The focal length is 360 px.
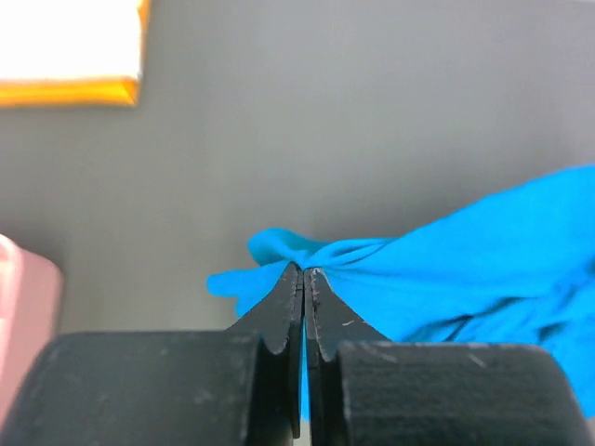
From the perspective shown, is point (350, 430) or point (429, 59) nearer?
point (350, 430)

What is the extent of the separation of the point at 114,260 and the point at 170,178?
10.1 centimetres

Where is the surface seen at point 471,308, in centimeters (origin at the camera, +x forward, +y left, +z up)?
(28.5, -13.4, -6.7)

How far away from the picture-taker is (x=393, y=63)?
17.95 inches

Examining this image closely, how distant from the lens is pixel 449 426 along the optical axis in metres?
0.029

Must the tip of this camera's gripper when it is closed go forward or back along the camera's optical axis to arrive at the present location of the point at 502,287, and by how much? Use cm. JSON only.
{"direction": "forward", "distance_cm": 13.1}

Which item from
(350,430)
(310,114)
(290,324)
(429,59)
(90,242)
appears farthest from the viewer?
(429,59)

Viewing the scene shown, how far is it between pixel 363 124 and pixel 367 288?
8.75 inches

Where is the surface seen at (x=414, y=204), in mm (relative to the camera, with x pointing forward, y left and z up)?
(410, -126, 21)

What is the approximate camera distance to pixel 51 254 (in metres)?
0.356

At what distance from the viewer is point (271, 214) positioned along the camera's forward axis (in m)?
0.390

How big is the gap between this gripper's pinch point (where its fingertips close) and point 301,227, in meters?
0.241

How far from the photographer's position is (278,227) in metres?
0.386

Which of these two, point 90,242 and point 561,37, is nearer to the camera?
point 90,242

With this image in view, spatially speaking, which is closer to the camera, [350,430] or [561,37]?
[350,430]

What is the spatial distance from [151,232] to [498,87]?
18.01 inches

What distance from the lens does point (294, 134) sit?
0.416 m

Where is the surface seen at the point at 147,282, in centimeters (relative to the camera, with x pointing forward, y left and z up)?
(35.9, 15.4, -5.9)

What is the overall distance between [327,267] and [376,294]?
1.74 inches

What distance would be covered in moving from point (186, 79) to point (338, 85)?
0.180 m

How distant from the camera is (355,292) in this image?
288 millimetres

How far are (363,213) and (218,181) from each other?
0.162m

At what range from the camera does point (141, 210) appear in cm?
37.6

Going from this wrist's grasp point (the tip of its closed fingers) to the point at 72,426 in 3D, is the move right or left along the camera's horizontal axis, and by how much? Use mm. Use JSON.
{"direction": "left", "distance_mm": 20}

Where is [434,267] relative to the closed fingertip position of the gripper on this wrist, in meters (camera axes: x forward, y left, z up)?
(0.126, -0.100, -0.014)

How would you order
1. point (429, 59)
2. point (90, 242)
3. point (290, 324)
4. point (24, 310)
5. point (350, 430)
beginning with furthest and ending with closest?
point (429, 59) > point (90, 242) > point (24, 310) > point (290, 324) > point (350, 430)

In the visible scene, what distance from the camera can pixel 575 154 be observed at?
1.474ft
